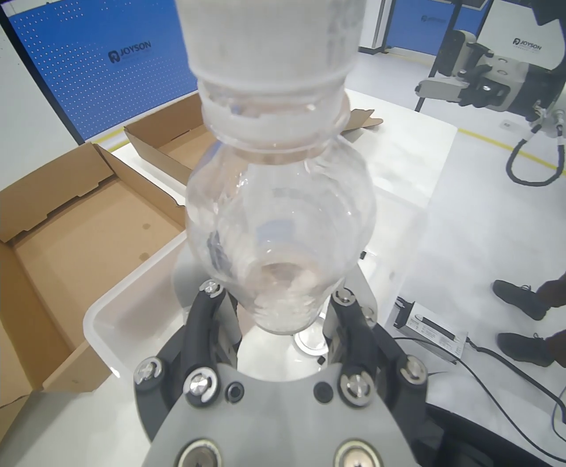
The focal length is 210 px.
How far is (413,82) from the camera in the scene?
270.6 cm

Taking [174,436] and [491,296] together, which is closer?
[174,436]

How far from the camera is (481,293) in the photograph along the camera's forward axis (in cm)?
103.9

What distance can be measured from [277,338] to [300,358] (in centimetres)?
3.2

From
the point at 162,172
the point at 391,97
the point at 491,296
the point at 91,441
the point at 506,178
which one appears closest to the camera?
the point at 91,441

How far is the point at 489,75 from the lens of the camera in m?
0.212

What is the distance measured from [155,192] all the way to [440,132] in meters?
0.669

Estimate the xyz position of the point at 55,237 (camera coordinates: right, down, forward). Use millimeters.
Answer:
(-354, -7, 317)

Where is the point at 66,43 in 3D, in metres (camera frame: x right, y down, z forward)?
(-1.521, -1.433, 1.316)

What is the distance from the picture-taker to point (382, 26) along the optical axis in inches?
132.10

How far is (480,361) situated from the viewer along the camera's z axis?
83.7 centimetres

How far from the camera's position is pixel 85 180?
35.5 cm

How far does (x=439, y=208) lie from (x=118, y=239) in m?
1.732

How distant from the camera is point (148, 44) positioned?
170.6 cm

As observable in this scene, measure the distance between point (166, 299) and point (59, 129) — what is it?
7.728ft

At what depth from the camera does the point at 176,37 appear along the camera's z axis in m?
1.828

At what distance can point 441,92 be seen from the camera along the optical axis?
0.233 m

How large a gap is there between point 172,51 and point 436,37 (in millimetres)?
4062

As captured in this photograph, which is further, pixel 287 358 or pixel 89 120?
pixel 89 120

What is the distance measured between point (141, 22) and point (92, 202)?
2.265 m

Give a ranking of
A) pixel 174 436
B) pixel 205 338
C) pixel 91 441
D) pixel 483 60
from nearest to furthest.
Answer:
pixel 174 436 < pixel 205 338 < pixel 91 441 < pixel 483 60

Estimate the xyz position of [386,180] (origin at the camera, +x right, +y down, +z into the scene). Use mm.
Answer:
(212, -120, 406)

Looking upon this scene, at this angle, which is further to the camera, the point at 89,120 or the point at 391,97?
the point at 391,97
